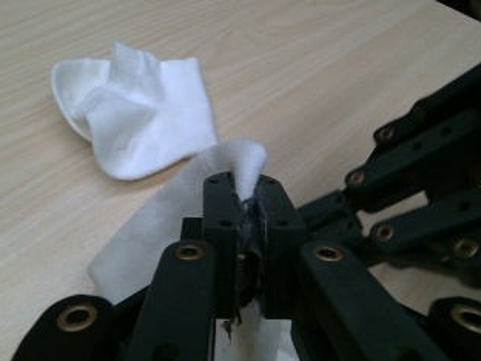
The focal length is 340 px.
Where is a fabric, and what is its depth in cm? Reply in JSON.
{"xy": [144, 111], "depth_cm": 19.7}
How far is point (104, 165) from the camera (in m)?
0.17
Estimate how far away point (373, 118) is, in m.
0.24
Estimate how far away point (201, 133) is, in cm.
20.0
